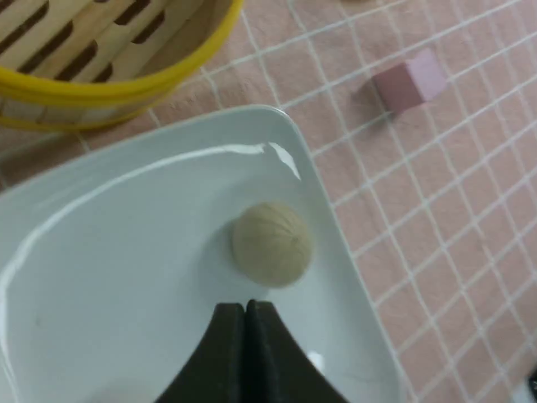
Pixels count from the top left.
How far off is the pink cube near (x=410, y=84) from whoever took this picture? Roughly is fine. 0.38 m
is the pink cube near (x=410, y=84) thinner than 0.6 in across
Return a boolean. False
